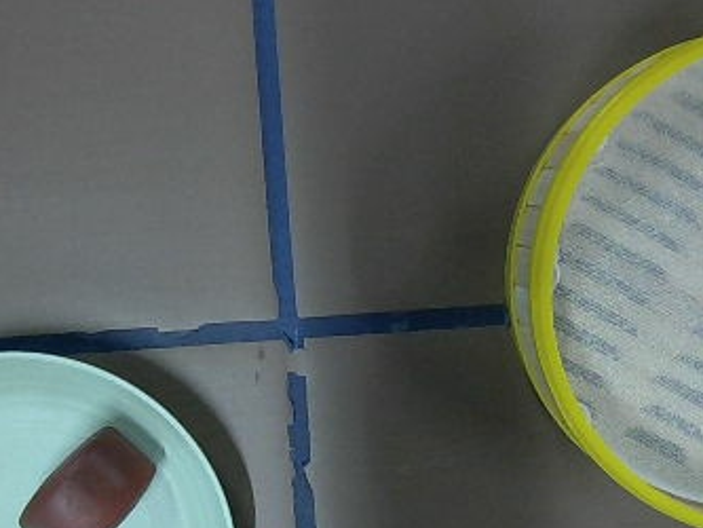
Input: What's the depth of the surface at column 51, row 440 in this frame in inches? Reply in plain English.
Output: The picture puts the surface at column 51, row 440 at a depth of 18.2 inches.
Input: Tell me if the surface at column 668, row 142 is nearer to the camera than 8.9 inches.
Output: Nope
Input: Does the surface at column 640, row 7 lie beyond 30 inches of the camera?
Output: Nope
